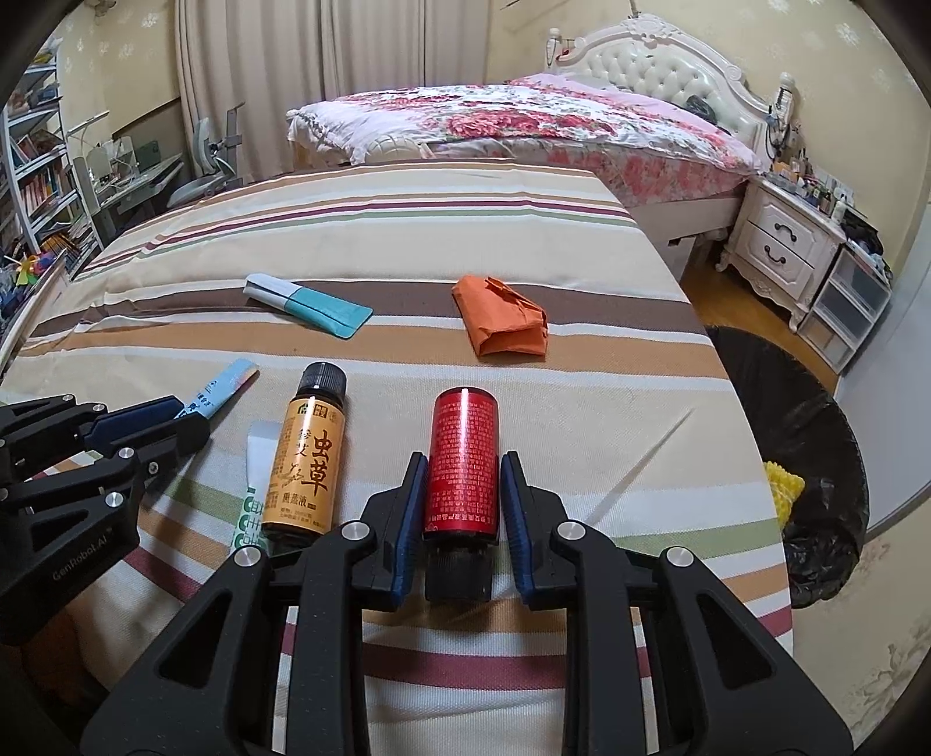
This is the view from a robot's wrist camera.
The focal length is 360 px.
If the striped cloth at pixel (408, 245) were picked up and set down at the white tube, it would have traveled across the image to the left.
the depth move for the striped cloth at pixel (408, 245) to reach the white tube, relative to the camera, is closer
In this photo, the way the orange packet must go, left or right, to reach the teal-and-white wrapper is left.
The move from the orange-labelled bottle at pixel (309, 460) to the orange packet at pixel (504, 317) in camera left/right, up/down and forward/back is 3 in to the right, 2 in up and 2 in forward.
